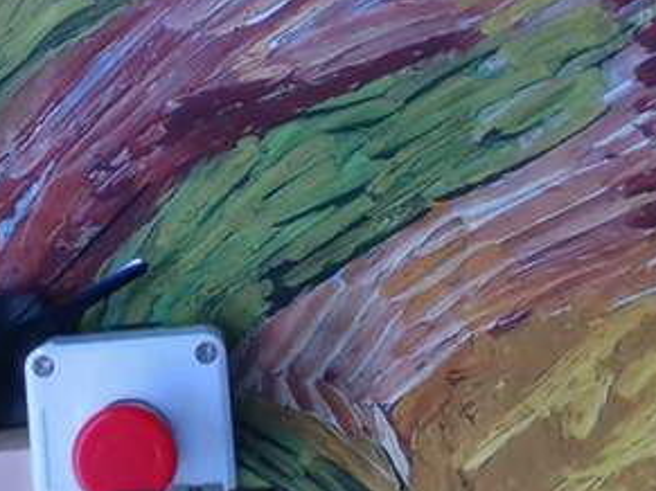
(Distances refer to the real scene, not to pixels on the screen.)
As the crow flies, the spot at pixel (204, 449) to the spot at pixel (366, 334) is 10.1 cm.
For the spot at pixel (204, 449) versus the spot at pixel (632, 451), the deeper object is the spot at pixel (632, 451).
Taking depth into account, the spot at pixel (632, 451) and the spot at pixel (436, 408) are 8.3 cm apart.
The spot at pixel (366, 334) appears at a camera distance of 42.9 cm.
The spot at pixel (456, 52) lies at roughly 43.1 cm from the camera.
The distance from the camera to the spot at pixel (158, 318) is 42.0 cm.
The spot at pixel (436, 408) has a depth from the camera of 43.3 cm.
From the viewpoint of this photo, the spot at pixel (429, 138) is 43.1 cm away.
